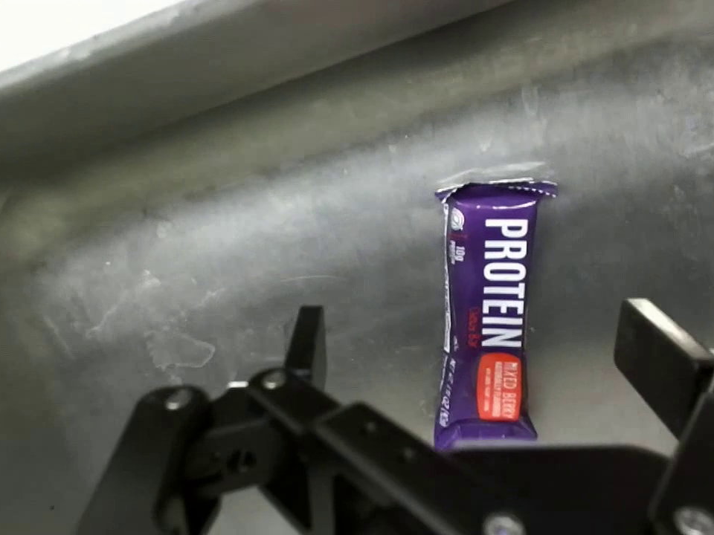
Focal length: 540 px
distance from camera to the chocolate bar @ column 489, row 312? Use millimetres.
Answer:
235 mm
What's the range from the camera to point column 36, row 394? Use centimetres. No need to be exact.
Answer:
26 cm
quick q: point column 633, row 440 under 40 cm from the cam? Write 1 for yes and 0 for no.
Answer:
1
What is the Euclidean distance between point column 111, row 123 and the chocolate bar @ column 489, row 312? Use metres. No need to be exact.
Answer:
0.17 m
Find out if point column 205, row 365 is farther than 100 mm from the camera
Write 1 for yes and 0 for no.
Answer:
1
